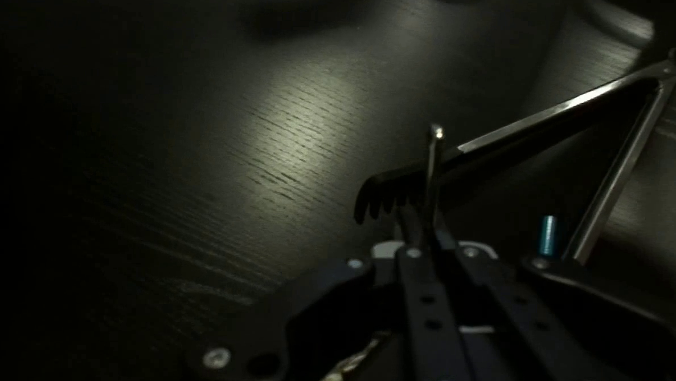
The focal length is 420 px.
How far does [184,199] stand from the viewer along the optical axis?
0.873 feet

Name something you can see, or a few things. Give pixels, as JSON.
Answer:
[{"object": "spoon", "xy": [434, 166]}]

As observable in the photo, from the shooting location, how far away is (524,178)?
287mm

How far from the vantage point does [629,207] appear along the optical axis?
28.2 cm

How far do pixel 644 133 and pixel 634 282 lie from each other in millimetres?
111

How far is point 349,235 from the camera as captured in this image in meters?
0.260

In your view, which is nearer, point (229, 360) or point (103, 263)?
point (229, 360)

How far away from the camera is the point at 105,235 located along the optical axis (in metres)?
0.252

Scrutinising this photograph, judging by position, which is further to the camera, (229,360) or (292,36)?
(292,36)

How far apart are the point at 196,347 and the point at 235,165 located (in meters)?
0.202

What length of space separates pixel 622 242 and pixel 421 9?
24.0 centimetres

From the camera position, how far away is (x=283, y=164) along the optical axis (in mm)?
282

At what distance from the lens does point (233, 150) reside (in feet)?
0.936

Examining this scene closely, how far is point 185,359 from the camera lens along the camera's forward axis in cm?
8.3

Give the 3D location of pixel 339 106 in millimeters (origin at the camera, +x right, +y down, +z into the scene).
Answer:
(1, -62, 308)

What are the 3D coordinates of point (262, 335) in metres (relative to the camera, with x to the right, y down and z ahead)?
(-0.016, 0.032, 0.092)

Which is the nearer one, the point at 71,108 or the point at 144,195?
the point at 144,195

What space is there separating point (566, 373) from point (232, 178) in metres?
0.234
